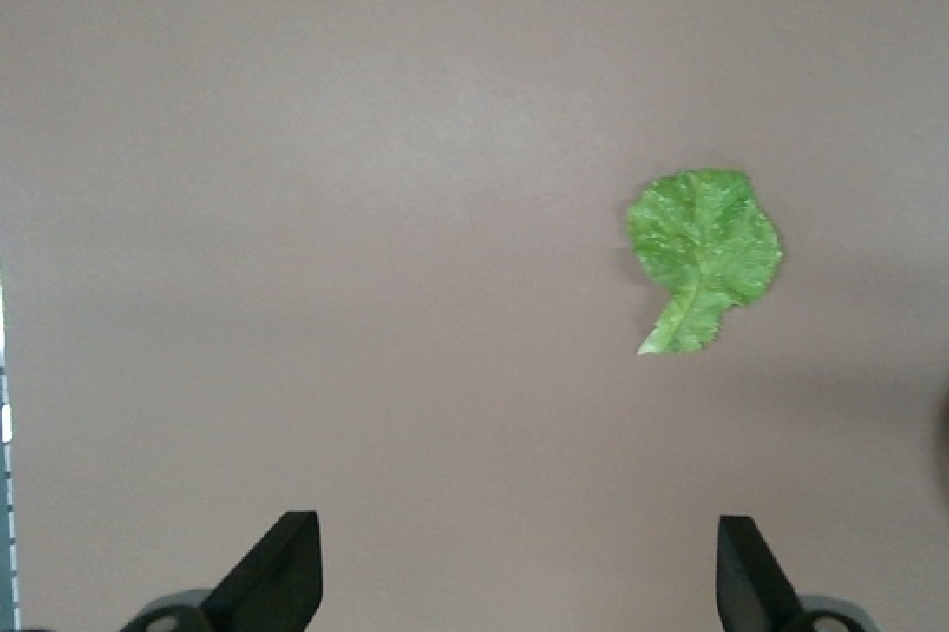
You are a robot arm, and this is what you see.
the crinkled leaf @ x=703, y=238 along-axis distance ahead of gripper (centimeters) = 40.5
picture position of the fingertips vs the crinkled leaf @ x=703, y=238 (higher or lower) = lower
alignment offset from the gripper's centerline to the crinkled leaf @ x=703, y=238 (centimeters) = 12.9 to the right / 7.7 up
